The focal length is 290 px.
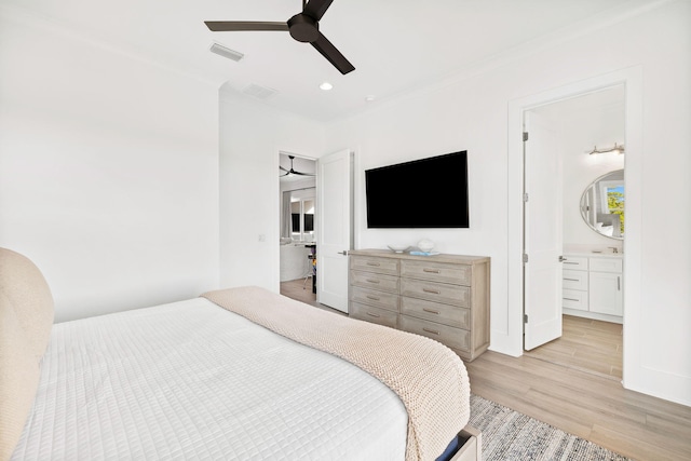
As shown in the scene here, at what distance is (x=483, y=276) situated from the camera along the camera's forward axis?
274 centimetres

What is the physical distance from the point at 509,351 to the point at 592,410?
2.73 feet

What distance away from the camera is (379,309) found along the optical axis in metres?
3.21

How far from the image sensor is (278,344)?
1.34m

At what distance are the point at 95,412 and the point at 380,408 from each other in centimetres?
86

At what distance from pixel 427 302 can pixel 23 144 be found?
11.2 feet

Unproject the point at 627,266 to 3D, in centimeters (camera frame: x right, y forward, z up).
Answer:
(206, 211, -26)

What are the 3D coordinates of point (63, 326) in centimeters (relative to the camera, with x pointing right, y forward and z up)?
(-156, 161, -53)

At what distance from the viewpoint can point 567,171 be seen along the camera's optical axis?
4.18 meters

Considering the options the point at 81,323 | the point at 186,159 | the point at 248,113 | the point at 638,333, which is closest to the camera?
the point at 81,323

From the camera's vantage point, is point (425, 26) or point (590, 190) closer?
point (425, 26)

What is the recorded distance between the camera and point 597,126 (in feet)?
12.9

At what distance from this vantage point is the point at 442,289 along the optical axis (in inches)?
106

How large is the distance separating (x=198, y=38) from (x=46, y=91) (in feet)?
3.85

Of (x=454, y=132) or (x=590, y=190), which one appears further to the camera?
(x=590, y=190)

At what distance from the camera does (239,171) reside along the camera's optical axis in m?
3.52

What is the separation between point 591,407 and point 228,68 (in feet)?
13.1

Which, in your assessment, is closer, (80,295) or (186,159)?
(80,295)

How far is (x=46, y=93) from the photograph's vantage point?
7.11ft

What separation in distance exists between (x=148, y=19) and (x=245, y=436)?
9.18 ft

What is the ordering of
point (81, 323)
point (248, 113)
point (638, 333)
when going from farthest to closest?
1. point (248, 113)
2. point (638, 333)
3. point (81, 323)

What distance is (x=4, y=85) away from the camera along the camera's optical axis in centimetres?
201

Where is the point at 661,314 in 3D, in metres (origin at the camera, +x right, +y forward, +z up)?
(2.18, 2.00, -0.58)
